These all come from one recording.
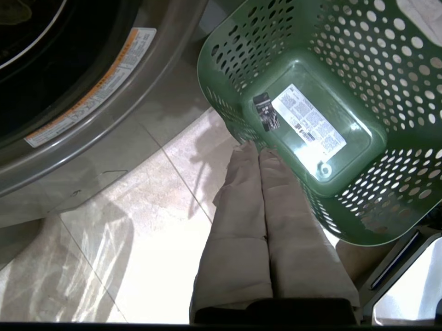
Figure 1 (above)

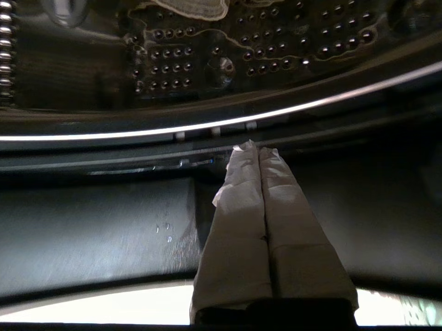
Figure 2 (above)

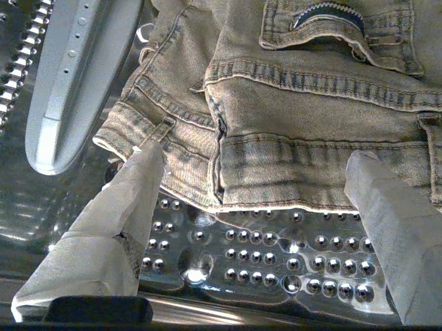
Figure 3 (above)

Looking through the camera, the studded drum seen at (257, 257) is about 0.231 meters away.
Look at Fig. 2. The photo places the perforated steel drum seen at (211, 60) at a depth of 0.280 meters.
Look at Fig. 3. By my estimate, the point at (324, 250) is 0.213 meters from the camera.
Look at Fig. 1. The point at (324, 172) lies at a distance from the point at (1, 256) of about 0.844 meters.
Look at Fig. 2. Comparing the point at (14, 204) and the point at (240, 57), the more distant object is the point at (240, 57).
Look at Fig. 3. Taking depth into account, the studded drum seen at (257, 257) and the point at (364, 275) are 0.077 meters apart.
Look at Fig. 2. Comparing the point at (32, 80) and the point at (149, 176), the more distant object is the point at (32, 80).
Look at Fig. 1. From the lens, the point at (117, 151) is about 0.568 meters away.
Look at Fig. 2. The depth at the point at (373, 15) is 0.225 meters.
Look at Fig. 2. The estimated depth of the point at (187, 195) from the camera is 0.192 meters.
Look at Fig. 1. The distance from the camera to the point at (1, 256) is 0.784 meters.
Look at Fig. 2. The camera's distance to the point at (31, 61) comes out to 0.269 meters.
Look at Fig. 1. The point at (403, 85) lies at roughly 0.491 meters from the camera.
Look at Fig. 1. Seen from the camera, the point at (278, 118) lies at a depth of 0.701 meters.
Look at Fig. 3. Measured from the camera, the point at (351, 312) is 0.193 meters away.
